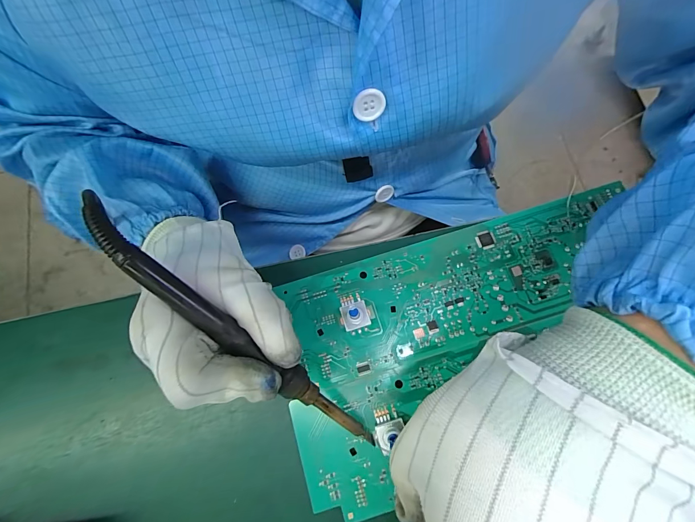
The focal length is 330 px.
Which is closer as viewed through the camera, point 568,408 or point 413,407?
point 568,408

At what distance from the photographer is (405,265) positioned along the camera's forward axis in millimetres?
247

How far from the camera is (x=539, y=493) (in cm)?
9.7

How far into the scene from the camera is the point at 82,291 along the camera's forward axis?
3.379 feet

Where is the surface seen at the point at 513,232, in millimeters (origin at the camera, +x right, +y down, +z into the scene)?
(127, -22, 249)

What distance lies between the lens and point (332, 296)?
0.804 ft

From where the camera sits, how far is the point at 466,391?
12.5 centimetres

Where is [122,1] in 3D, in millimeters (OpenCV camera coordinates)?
(-103, -118, 148)

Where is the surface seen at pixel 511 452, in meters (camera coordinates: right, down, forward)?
(0.052, 0.061, 0.103)

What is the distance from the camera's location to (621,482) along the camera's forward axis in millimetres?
94

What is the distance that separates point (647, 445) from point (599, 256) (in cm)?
7.3

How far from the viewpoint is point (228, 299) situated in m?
0.17

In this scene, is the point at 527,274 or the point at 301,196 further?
the point at 301,196

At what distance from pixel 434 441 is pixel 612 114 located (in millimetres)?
1492

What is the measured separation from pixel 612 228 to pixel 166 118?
25.2 centimetres

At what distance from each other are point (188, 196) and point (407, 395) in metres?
0.22

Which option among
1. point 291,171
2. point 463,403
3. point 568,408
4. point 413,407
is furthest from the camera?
point 291,171

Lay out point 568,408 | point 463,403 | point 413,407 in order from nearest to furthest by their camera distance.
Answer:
point 568,408 → point 463,403 → point 413,407

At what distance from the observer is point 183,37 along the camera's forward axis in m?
0.16

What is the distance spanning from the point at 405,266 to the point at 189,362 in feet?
0.52

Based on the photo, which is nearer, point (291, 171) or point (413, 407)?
point (413, 407)

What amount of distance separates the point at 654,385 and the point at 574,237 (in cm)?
17.8

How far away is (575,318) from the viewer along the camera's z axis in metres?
0.12
